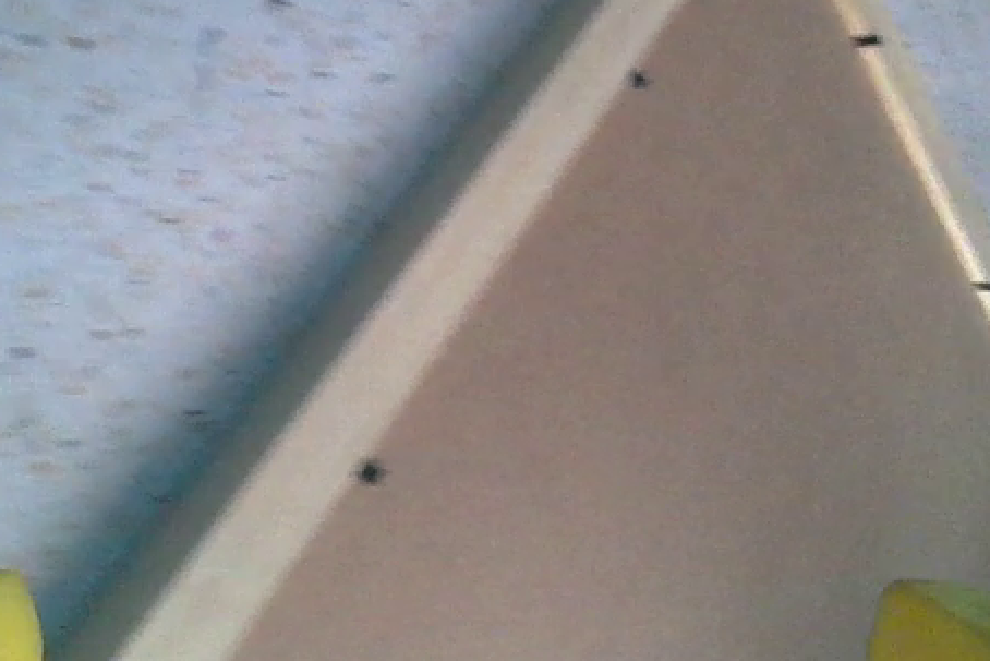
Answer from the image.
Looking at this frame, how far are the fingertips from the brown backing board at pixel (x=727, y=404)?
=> 20.7 cm
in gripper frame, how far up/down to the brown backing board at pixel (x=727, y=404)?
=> 8.1 cm down
